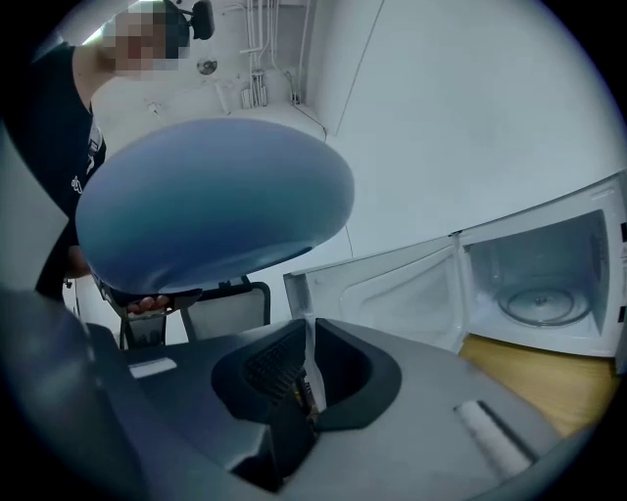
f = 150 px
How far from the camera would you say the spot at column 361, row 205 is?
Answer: 110.2 centimetres
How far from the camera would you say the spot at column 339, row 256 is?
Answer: 122.6 centimetres
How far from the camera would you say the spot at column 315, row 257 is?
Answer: 121.4 centimetres
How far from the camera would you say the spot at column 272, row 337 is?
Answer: 7.5 centimetres
